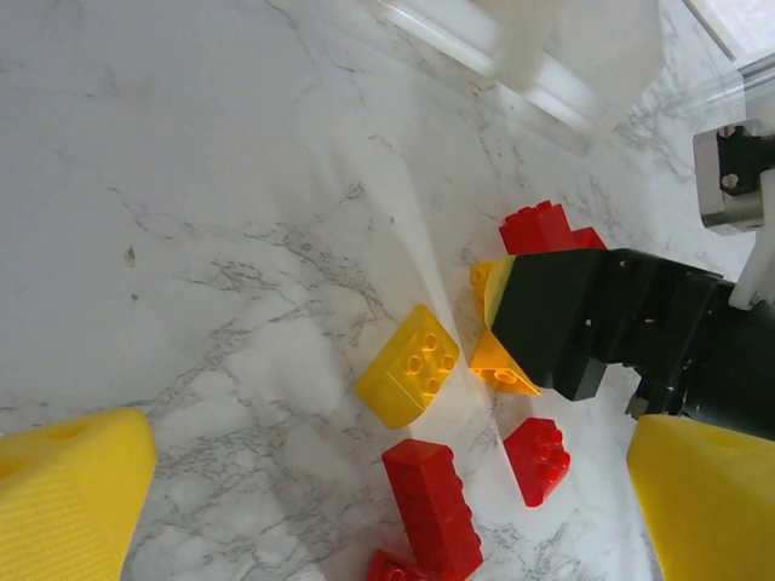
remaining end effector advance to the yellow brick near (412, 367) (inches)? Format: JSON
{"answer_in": 4.7}
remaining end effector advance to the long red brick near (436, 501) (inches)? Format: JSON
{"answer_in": 3.0}
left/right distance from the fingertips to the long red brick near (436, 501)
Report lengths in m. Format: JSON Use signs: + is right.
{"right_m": 0.021}
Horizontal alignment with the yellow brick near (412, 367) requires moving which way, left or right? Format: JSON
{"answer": "right"}
